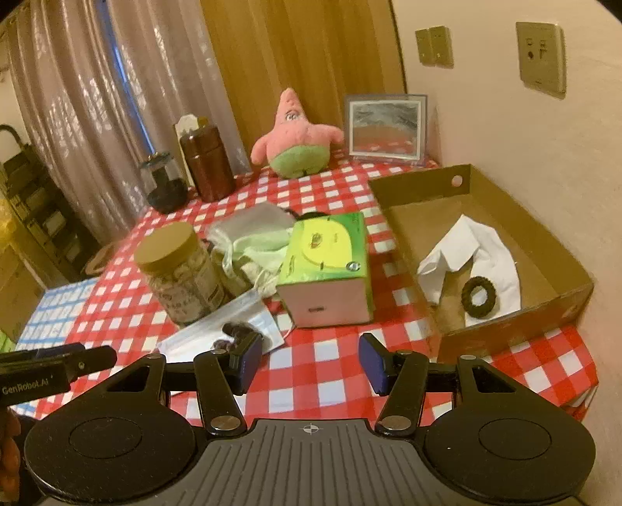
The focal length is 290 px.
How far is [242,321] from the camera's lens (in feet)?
1.22

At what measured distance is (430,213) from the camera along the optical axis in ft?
1.58

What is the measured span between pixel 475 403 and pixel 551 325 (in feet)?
0.99

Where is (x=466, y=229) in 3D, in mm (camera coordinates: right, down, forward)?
(230, -57, 382)

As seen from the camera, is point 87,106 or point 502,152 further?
point 87,106

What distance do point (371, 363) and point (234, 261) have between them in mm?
296

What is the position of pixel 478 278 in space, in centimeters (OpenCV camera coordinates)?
(20.7, 1.3, 31.5)

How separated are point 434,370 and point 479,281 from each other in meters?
0.28

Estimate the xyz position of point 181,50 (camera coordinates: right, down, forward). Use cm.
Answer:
(-73.4, -124.5, 119.4)

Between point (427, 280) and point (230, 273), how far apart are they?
0.817 ft

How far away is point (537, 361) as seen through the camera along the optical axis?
0.24m

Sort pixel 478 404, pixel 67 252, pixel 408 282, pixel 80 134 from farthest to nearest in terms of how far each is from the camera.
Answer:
pixel 67 252, pixel 80 134, pixel 408 282, pixel 478 404

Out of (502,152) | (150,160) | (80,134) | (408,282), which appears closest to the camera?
(408,282)

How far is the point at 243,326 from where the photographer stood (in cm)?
33.9

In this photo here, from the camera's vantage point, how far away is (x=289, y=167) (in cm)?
69.7

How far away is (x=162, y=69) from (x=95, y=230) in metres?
1.44

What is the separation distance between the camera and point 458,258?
1.199ft

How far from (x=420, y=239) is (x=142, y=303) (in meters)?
0.50

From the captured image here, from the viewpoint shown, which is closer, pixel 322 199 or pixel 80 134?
pixel 322 199

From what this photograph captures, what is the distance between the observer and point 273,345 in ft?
1.14

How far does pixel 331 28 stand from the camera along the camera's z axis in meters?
0.58

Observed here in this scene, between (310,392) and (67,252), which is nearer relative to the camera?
(310,392)

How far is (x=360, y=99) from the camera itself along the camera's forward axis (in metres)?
0.64
